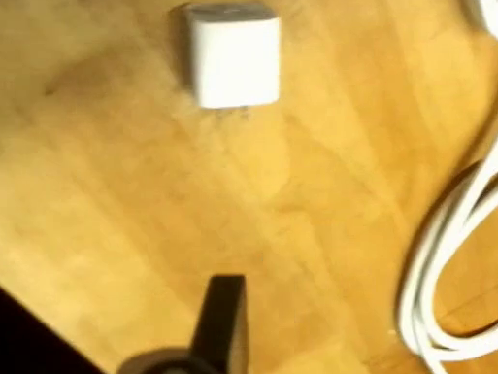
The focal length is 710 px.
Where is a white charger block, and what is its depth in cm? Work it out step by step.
Location: (236, 29)
Opposite edges: (232, 3), (238, 105)
Size in the image = sqrt((238 - 232)^2 + (105 - 3)^2) = 102 px
Actual size ≈ 4.7 cm
Distance = focal length * actual size / size in the image = 710 * 4.7 / 102 = 32.7 cm
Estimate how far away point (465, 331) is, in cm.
56.4
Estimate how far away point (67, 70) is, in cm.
33.7
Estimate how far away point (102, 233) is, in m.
0.397
